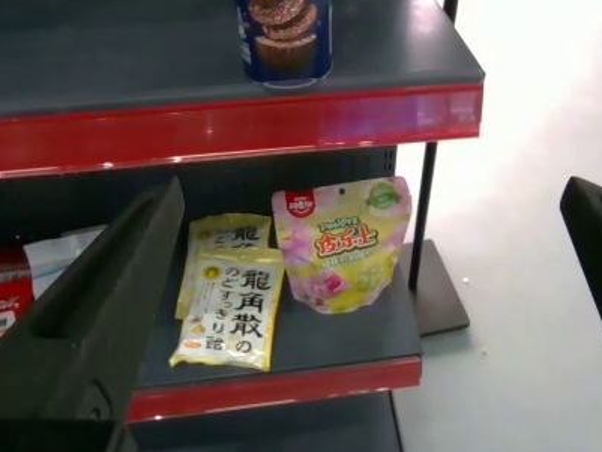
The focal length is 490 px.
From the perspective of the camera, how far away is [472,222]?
4.938 ft

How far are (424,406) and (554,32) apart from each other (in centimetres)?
189.5

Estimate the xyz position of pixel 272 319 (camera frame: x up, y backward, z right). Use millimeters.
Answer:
(-131, -708, -39)

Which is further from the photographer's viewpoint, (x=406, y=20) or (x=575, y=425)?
(x=575, y=425)

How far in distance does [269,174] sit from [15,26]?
0.41 m

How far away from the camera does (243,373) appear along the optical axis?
66.2 cm

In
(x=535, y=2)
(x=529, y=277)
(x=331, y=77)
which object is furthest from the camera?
(x=535, y=2)

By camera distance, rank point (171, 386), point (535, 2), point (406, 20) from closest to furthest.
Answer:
point (406, 20) → point (171, 386) → point (535, 2)

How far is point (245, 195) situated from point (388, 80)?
0.50 metres

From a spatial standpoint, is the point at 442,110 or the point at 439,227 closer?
the point at 442,110

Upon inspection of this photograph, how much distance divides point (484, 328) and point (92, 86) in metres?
1.16

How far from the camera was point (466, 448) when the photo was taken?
108.4 cm

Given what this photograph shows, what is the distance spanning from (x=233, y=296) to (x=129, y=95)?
1.394 feet

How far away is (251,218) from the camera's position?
0.83 metres

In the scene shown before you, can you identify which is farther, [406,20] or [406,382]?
[406,382]

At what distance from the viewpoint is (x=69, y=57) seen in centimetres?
40.3

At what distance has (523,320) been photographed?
4.164 ft

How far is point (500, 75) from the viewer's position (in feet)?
6.57

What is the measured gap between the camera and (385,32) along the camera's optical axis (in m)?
0.41

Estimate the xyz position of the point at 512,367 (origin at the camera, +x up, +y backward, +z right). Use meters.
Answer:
(-0.346, -1.193, 0.519)

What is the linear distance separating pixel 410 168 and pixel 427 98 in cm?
133.4

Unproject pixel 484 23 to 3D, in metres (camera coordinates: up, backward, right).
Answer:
(0.960, -2.264, 0.867)

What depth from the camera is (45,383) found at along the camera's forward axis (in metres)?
0.07
